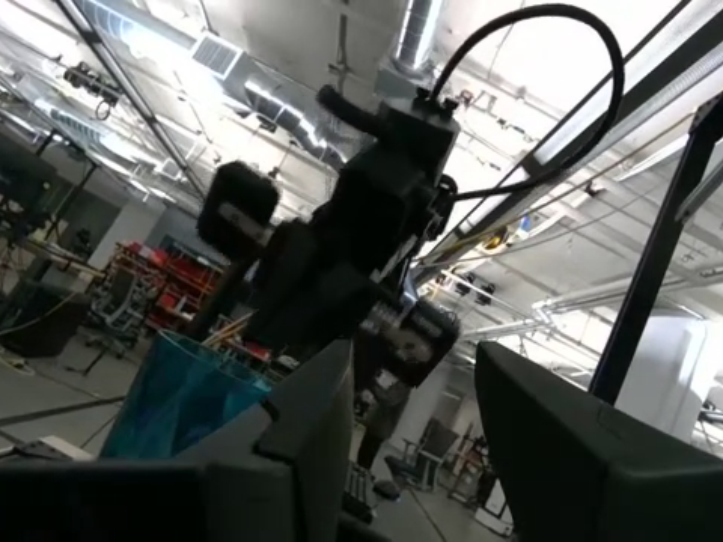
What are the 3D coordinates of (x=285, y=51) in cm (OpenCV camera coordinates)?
(-54.3, -156.9, 350.6)

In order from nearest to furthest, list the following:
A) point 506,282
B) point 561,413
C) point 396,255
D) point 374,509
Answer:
1. point 561,413
2. point 396,255
3. point 374,509
4. point 506,282

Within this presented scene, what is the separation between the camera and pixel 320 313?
10.23 inches

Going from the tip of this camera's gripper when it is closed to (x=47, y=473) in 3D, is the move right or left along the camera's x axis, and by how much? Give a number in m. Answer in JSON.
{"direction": "left", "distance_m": 0.035}

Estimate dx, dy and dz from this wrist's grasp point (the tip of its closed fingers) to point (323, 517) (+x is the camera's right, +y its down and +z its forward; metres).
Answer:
(-0.018, 0.017, -0.035)

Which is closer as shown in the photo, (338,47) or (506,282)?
(338,47)

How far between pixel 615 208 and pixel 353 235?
3.373 m

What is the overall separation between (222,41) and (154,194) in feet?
8.382

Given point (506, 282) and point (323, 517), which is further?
point (506, 282)

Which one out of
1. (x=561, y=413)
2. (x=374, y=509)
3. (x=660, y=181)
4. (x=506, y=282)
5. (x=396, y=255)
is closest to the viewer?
(x=561, y=413)

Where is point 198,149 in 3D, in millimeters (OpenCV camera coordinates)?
(-1836, -1364, 5531)

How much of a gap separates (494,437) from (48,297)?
15.025 ft

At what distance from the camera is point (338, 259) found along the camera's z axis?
27.7 cm

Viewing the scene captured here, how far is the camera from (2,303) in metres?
3.769

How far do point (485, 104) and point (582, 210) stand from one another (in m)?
1.055

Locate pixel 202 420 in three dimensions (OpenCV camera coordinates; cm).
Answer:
(-7.5, 7.1, 23.1)

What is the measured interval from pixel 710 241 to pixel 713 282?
271 mm

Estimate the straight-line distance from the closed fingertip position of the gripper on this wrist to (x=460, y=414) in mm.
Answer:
5063

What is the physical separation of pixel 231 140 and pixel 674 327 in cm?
445.3

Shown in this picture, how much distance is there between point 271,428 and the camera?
0.066 meters

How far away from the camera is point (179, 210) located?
564.3 cm

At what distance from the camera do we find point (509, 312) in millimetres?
5302

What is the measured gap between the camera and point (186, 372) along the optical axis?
0.781 feet

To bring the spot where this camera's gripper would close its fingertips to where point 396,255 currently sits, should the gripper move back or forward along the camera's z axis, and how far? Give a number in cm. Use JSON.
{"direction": "forward", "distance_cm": 18.3}

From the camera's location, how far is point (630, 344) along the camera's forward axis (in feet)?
2.423

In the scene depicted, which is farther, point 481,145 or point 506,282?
point 506,282

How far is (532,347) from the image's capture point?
17.504ft
